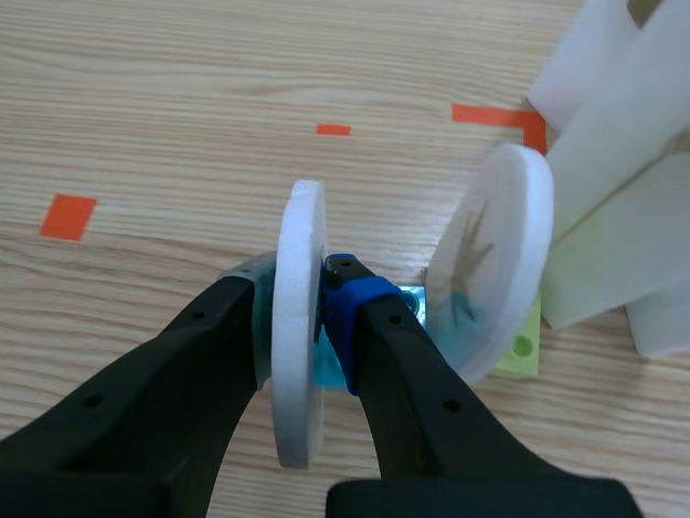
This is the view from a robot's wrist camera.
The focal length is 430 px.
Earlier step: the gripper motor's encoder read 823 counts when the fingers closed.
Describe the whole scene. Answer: A black two-fingered gripper holds a white disc upright above a pale wood-grain surface marked with pieces of orange-red tape. A second white disc stands tilted to the right, near a light green piece and something shiny and blue. Several whitish, translucent blocks or containers are at the right edge.
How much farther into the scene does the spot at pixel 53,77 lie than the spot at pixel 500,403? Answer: 5.1 centimetres
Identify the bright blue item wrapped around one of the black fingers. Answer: It is a blue band, like a rubber band or strap, wrapped around the gripper's finger.
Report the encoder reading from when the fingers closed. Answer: 823 counts
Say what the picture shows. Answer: A black gripper is holding a white disc over a wood-grain surface, with another white disc and some whitish block-like objects to the right.
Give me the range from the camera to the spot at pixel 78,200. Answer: 19.0 centimetres
